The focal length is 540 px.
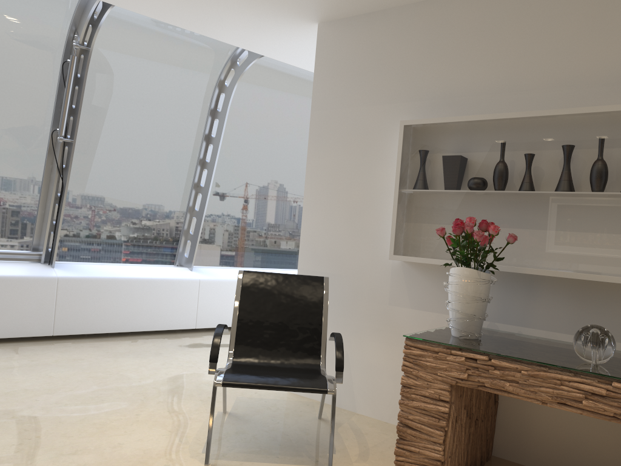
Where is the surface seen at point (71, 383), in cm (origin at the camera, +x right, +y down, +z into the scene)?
(-177, 111, 397)

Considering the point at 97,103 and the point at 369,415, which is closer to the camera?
the point at 369,415

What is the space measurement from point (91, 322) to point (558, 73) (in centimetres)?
473

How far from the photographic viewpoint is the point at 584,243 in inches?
112

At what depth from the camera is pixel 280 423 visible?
349cm

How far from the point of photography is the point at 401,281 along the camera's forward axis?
367cm

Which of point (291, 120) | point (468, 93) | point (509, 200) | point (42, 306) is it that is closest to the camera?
point (509, 200)

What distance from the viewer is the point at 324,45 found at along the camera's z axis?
4187 millimetres

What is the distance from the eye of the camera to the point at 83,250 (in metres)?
5.85

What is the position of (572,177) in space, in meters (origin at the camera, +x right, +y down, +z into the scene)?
(1.42, -0.30, 2.90)

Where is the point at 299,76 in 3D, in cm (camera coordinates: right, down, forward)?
(-14, -188, 647)

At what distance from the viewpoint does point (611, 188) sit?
9.15 feet

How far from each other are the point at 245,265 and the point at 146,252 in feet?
4.62

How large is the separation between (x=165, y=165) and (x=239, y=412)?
336cm

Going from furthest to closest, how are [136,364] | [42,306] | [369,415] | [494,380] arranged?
[42,306] > [136,364] > [369,415] > [494,380]

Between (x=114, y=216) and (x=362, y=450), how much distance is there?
3.99m

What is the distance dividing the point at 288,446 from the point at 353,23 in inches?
117

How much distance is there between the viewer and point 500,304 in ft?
10.7

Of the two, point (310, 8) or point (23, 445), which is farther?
point (310, 8)

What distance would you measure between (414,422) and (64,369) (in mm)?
2969

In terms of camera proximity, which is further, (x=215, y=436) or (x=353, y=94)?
(x=353, y=94)

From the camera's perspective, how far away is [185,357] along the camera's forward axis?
5029 millimetres

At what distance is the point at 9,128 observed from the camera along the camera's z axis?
505cm
